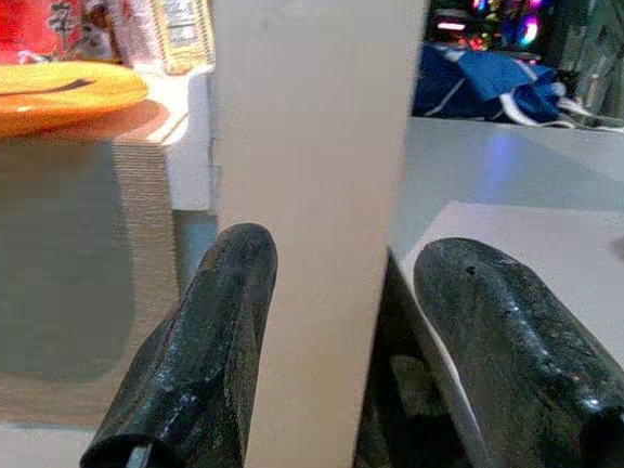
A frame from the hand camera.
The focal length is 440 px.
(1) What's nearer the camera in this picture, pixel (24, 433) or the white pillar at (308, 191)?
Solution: The white pillar at (308, 191)
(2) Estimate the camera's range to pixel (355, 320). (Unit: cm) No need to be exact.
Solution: 27 cm
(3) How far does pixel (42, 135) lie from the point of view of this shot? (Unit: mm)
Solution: 219 mm
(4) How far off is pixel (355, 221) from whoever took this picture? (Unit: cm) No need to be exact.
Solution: 24 cm
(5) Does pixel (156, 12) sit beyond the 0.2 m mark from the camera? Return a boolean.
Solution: True
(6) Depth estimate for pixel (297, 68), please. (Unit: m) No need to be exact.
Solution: 0.21 m
